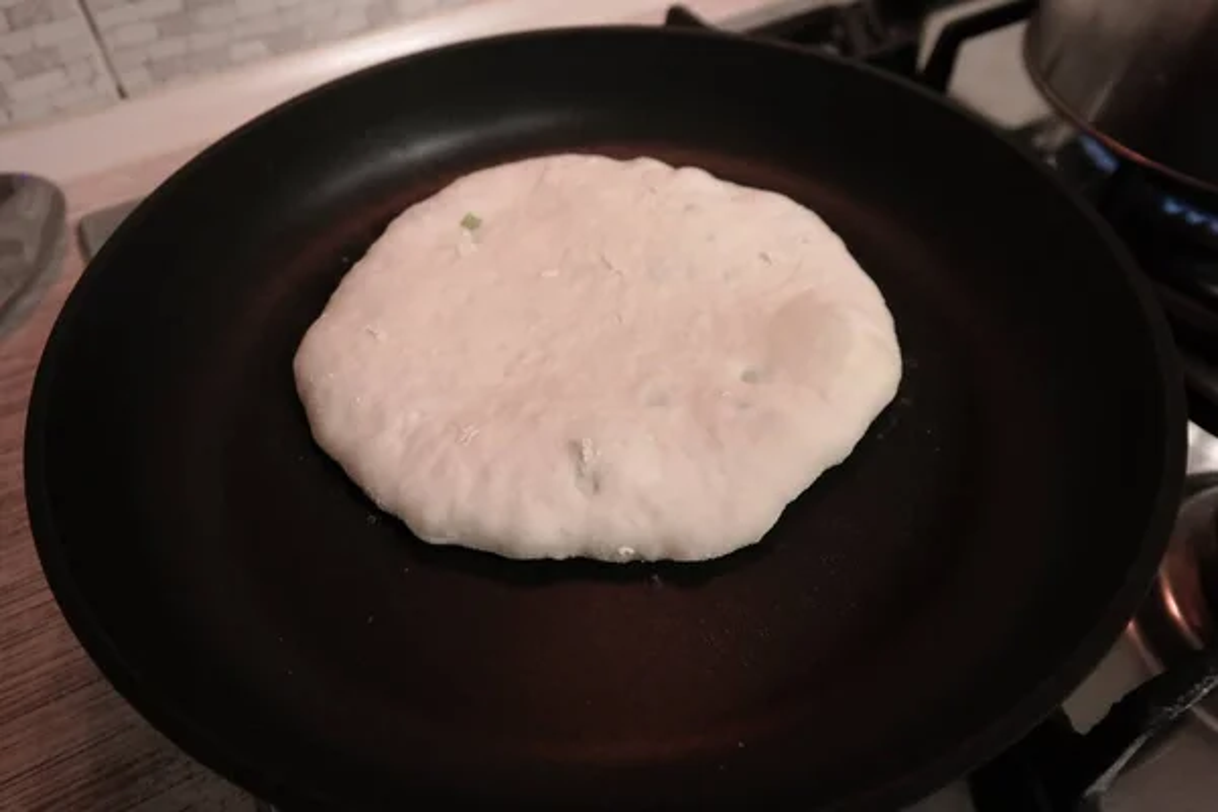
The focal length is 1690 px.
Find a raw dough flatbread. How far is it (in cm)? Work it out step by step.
Pixel: (599, 362)
Endpoints: (299, 378), (896, 346)
Size in pixels = √((896 − 299)² + (378 − 346)²) = 598 px
Actual size ≈ 15.8 cm
Distance from the camera = focal length × actual size / size in pixels = 1690 × 15.8 / 598 = 44.7 cm
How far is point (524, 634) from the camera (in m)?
0.41
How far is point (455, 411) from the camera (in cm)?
43.8
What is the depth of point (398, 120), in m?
0.51
